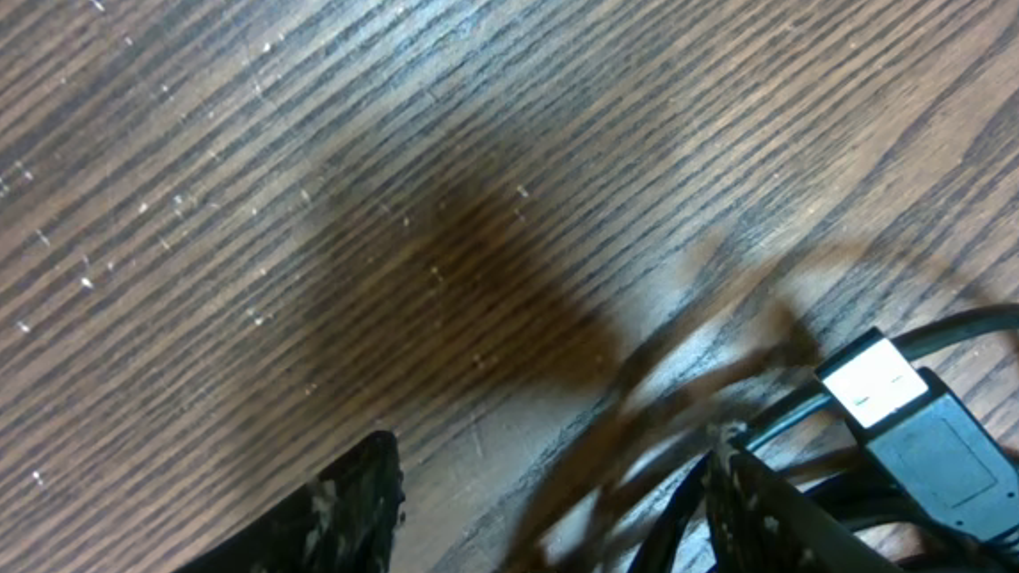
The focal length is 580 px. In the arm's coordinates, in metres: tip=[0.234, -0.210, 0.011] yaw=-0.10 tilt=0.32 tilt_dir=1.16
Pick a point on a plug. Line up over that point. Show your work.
Plug: at (918, 426)
Spot straight below the gripper: (548, 413)
Error right in the picture ≈ 0.055 m
Error up in the picture ≈ 0.010 m, after correcting for the viewing angle (in raw pixels, the point is below the landing spot)
Picture right, in the arm's axes = (cos(yaw), sin(yaw)) = (cos(-0.10), sin(-0.10)) = (0.995, -0.100)
Picture up, in the arm's axes = (-sin(yaw), cos(yaw)) = (0.100, 0.995)
Move = error right · picture right + error up · picture up = 0.055 · (0.995, -0.100) + 0.010 · (0.100, 0.995) = (0.056, 0.004) m
Goal = tip + move = (0.234, -0.210) + (0.056, 0.004) = (0.290, -0.206) m
Distance to move = √(0.056² + 0.004²) = 0.056 m
Lined up before the move (within 0.02 m)? 0.056 ≥ 0.02, so no
